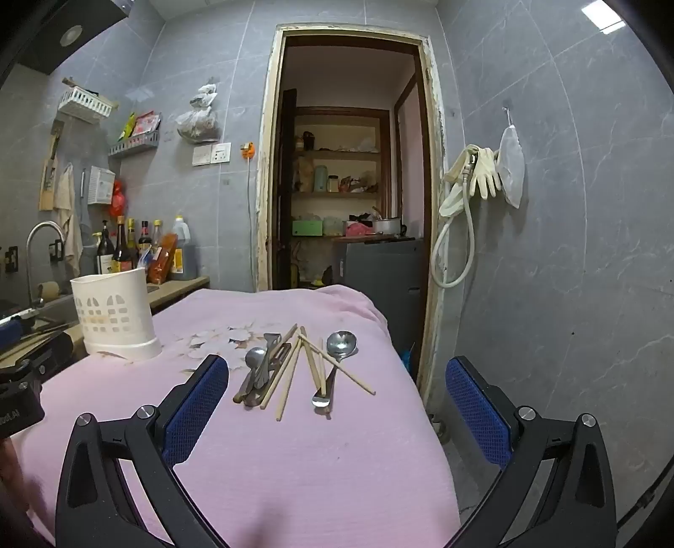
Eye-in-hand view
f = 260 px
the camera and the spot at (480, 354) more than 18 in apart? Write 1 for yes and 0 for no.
1
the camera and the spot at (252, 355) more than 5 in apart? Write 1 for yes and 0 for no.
1
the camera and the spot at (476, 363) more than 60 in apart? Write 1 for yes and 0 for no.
0
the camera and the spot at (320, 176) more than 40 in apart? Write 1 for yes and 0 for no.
1
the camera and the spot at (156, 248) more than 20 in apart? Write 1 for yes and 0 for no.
1
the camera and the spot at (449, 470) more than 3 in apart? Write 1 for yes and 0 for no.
1
